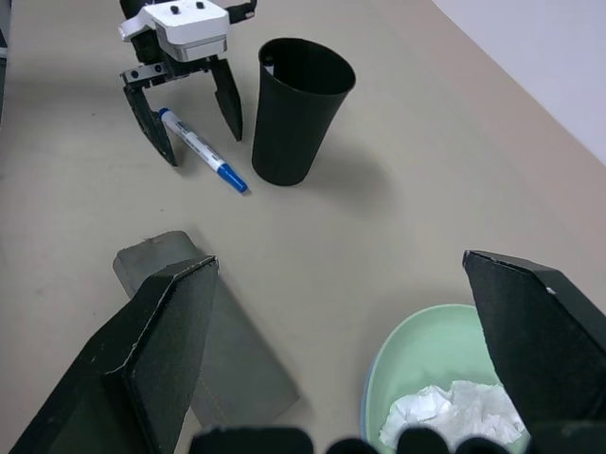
depth to the surface at (359, 406): 0.260 m
the surface at (219, 221) vs the surface at (115, 282) nearer: The surface at (115, 282)
far object the surface at (236, 109) vs the surface at (533, 410): The surface at (236, 109)
depth of the surface at (552, 410): 0.070 m
